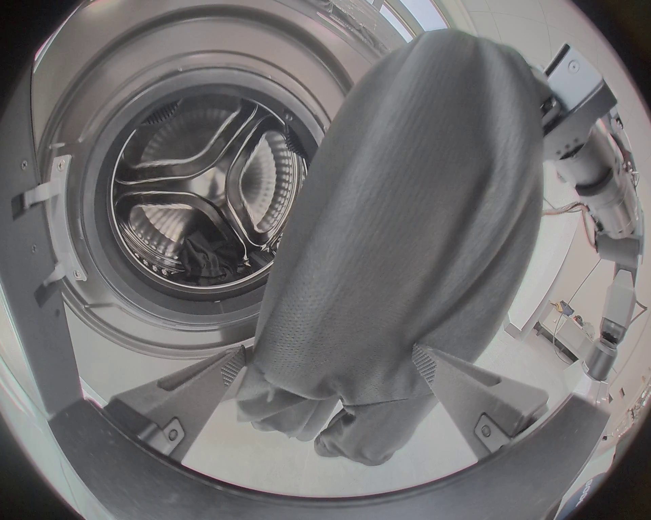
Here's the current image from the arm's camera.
What distance separates the surface at x=263, y=281 from the camera (inches)? Answer: approx. 12.3 inches
Report the point-to-point distance between the surface at x=208, y=188 and the surface at x=263, y=281. Use inches. Answer: approx. 10.9 inches
Which sits further from the lens, the surface at x=208, y=188 or the surface at x=244, y=290? Answer: the surface at x=208, y=188
Depth to the surface at x=274, y=170, please. Use inches. Answer: approx. 18.4 inches
Report the point-to-point distance between the surface at x=274, y=170 and the surface at x=197, y=225. Use inches. Answer: approx. 10.2 inches
closer to camera: the surface at x=189, y=198 or the surface at x=248, y=192? Answer: the surface at x=189, y=198
Find the depth of the surface at x=197, y=225. Use inches. Answer: approx. 15.1 inches
